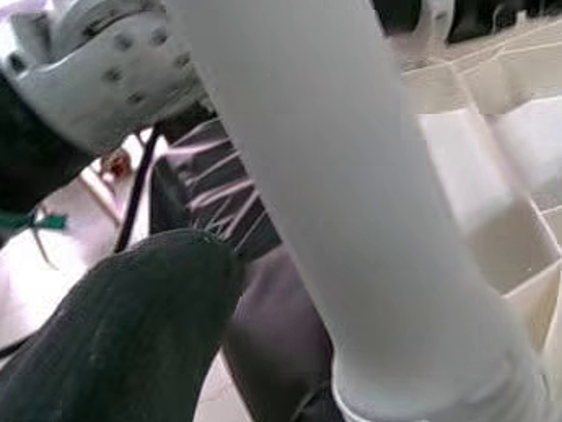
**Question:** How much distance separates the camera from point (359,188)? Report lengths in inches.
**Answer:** 5 in

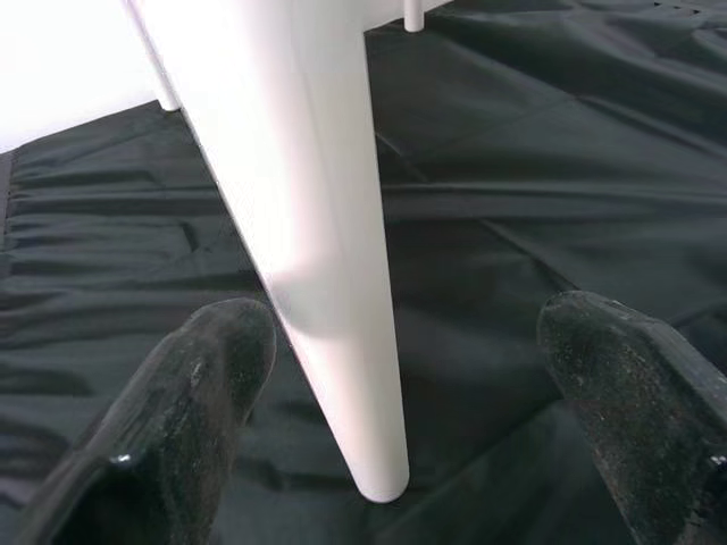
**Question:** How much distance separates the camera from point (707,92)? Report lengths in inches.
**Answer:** 14 in

